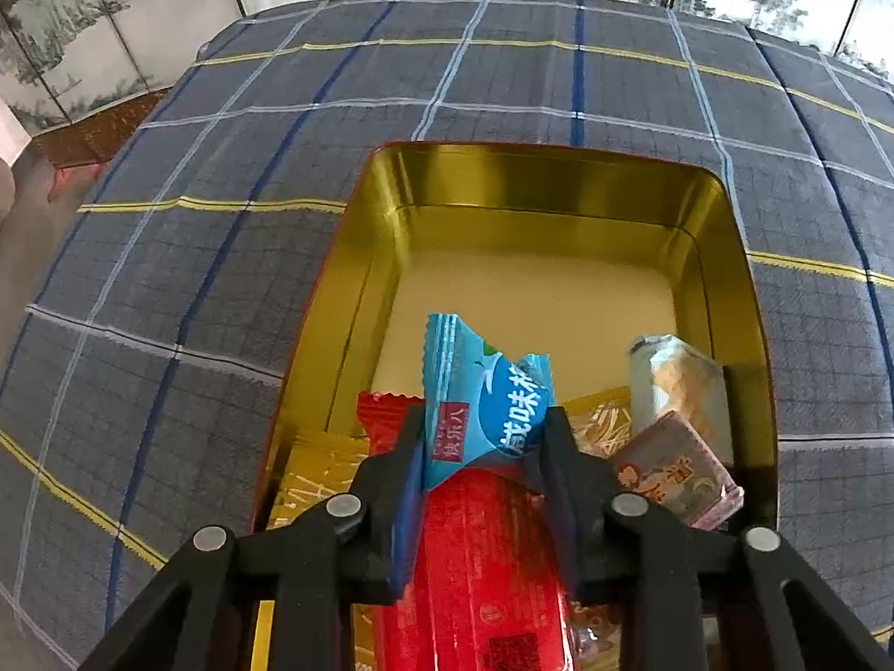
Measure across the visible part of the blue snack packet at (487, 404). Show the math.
Real span ~ 3.2 cm
Opposite edges: (425, 403), (551, 406)
Span in the image = sqrt((551 - 425)**2 + (406 - 403)**2) = 126 px
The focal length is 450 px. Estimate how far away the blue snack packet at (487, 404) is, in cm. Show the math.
Depth = focal length * real span / span in the image = 450 * 3.2 / 126 = 11.4 cm
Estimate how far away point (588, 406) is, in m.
0.185
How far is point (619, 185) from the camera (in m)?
0.216
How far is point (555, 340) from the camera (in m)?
0.210
